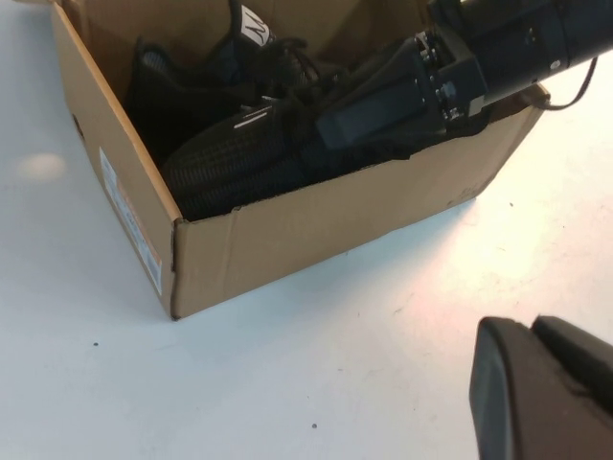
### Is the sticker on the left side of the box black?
No, the sticker on that side is whitish, not black.

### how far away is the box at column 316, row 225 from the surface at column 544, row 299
22.5 cm

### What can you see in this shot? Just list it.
cardboard box, black shoe-like items, black robot arm, dark gripper tips, pale tabletop

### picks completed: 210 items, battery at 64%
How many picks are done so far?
210 items

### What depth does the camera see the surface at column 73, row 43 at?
39.8 cm

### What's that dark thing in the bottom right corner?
It looks like the dark fingers of the gripper the camera is mounted on.

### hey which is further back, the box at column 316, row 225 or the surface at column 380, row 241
the surface at column 380, row 241

